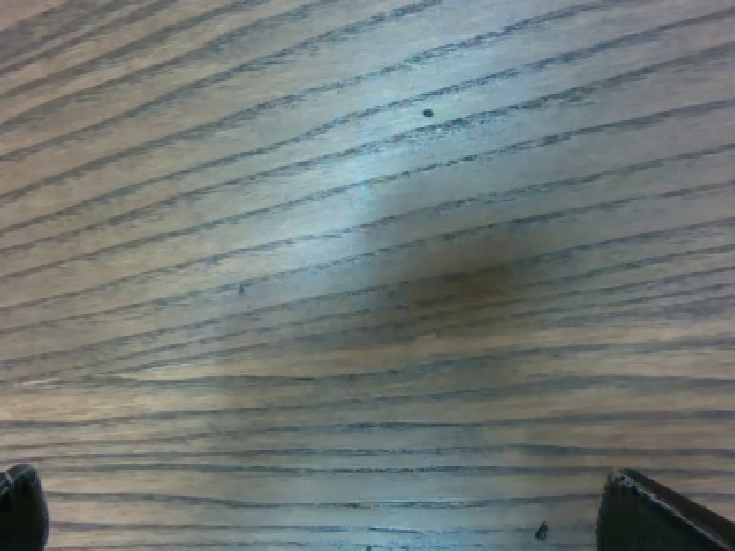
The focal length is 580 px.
pixel x=299, y=196 depth from viewpoint - 15 cm.
distant one of pixel x=113, y=498, pixel x=548, y=135 - Pixel x=113, y=498.
pixel x=310, y=421 depth value - 15 cm.
pixel x=48, y=172 depth estimate - 15 cm.
estimated depth of pixel x=608, y=290 - 14 cm.
camera depth of pixel x=241, y=36 - 15 cm.
